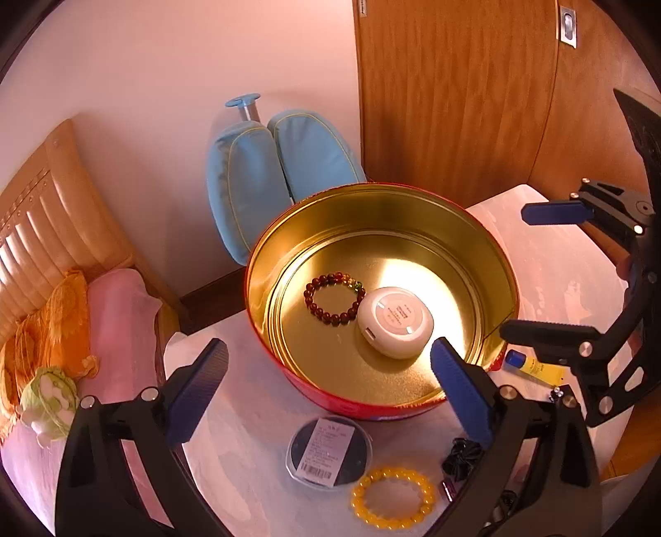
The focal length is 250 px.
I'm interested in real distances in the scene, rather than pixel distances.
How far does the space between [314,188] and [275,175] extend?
0.116 meters

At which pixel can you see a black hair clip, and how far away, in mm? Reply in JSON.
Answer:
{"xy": [462, 455], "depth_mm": 159}

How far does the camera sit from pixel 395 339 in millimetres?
232

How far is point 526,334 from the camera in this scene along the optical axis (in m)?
0.090

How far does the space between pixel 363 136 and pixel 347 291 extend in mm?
952

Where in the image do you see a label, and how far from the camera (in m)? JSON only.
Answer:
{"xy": [327, 451], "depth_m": 0.178}

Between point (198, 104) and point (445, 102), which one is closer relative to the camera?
point (445, 102)

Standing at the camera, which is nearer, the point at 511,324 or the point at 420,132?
the point at 511,324

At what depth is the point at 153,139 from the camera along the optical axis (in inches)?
24.44

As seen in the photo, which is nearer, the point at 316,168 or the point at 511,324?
the point at 511,324

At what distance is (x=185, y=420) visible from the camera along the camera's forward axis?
6.6 centimetres

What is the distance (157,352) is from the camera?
672 millimetres

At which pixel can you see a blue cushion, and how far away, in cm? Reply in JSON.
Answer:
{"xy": [264, 172], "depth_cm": 57.6}

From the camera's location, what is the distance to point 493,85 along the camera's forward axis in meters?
0.386

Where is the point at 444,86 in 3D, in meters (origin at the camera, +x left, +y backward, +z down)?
(-0.328, -0.520, -0.520)

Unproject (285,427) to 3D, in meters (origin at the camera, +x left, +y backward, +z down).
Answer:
(0.042, -0.213, 0.155)

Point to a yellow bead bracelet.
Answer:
[393, 498]

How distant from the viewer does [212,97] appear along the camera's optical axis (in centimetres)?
63.2

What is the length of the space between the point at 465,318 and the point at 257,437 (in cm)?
26.6

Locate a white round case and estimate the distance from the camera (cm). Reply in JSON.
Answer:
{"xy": [395, 322], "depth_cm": 24.2}

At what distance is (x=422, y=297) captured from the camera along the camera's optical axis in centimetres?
29.5

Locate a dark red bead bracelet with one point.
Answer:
(334,298)

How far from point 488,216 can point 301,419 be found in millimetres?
428
